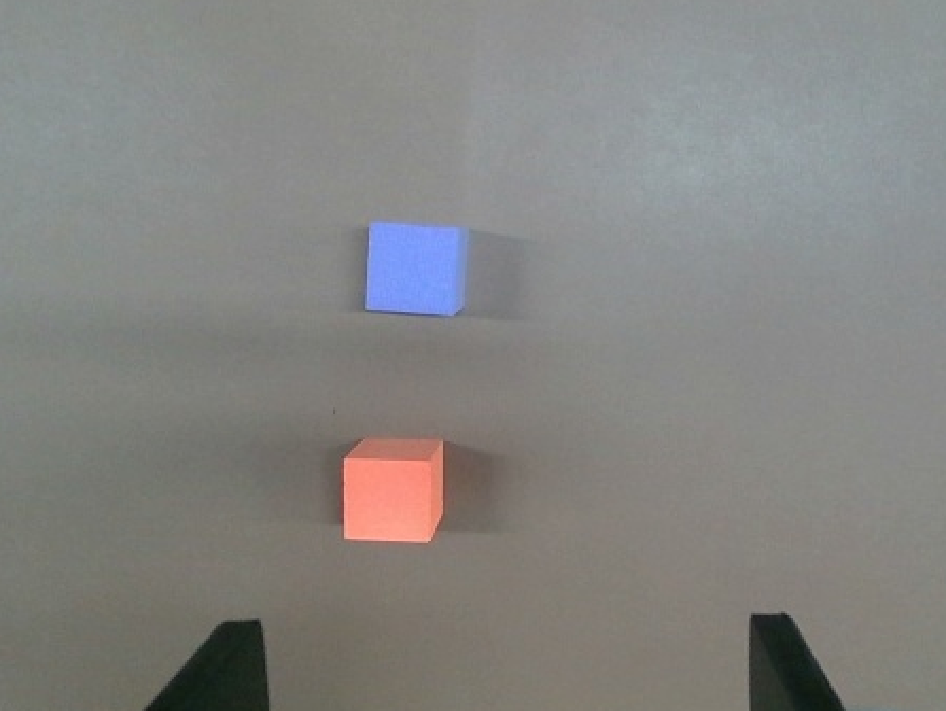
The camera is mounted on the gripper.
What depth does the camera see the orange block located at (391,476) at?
22.8 inches

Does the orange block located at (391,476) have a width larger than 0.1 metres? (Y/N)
N

